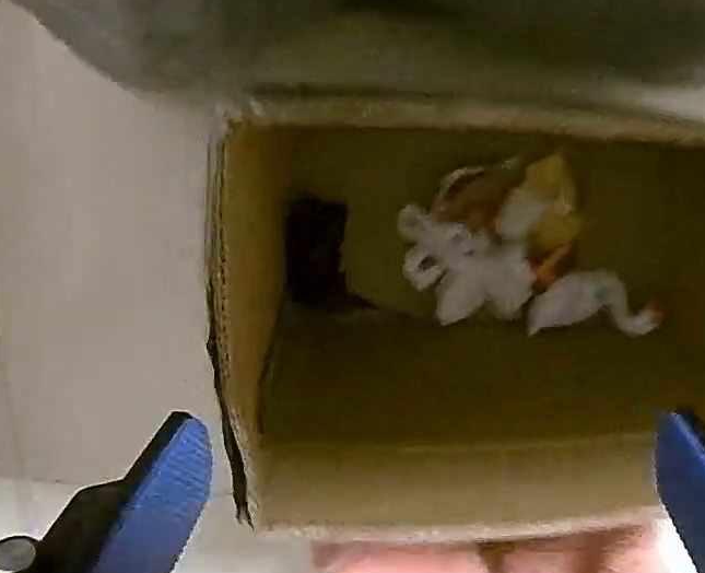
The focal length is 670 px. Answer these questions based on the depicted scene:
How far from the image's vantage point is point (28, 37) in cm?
57.2

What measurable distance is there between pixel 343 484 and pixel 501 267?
1.037 feet

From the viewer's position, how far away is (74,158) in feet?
1.943

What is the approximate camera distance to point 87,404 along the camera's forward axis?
2.074 feet

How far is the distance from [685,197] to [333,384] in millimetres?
367

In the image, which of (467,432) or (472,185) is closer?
(467,432)

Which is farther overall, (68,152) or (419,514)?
(68,152)

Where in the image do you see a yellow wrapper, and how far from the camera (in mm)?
(557, 189), 562 mm

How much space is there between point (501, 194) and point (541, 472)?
0.299 meters

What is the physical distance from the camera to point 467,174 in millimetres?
566

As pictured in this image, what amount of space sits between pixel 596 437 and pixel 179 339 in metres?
0.400

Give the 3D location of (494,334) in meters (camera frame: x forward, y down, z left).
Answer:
(0.577, 0.042, -0.124)

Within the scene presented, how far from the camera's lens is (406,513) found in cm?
29.2

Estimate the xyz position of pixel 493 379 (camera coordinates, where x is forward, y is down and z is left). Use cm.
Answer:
(47.1, 6.8, -10.0)

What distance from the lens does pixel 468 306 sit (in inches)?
22.98

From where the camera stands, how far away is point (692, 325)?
0.544m

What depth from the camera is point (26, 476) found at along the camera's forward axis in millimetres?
644

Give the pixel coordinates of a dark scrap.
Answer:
[318,241]

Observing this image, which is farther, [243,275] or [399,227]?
[399,227]
